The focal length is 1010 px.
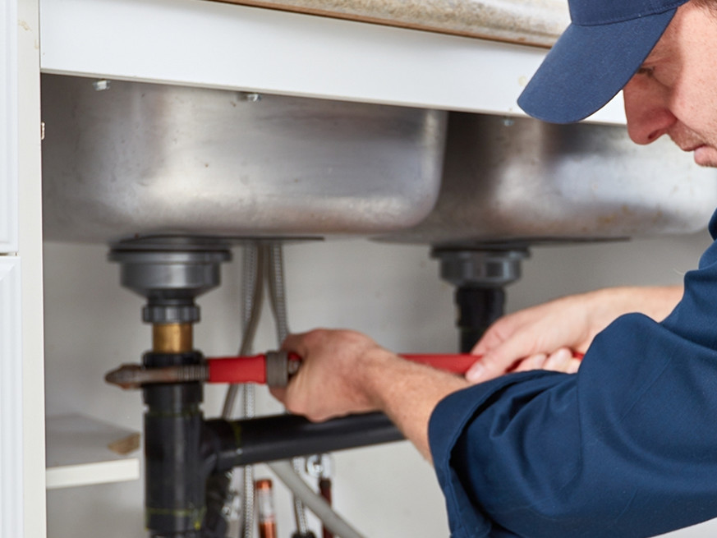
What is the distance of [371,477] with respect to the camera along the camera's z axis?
1.39 metres

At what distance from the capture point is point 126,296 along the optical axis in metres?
1.22

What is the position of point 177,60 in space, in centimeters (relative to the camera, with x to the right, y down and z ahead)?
(-11, -13, 64)

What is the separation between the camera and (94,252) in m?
1.19

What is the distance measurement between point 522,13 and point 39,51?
0.35m

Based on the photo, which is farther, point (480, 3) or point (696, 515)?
point (480, 3)

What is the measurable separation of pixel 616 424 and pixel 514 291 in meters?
0.97

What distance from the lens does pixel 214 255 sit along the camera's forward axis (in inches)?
37.5

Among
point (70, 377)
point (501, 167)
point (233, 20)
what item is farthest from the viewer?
point (70, 377)

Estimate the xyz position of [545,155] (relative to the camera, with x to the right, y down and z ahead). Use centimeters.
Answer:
(18, -11, 98)

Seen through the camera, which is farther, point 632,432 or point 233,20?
point 233,20

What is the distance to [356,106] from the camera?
831 millimetres

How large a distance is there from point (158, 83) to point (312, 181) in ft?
0.54

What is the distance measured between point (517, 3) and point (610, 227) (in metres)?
0.37

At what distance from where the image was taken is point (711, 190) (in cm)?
109

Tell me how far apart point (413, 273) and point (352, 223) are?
0.54m

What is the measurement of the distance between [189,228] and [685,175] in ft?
1.80

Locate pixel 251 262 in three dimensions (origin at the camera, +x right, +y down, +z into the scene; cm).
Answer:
(-13, -1, 126)

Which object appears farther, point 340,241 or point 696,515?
point 340,241

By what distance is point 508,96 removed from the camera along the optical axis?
30.7 inches

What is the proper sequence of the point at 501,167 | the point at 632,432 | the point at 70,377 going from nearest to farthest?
1. the point at 632,432
2. the point at 501,167
3. the point at 70,377

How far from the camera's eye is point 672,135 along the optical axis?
0.68m

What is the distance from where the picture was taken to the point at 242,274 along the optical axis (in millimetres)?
1263
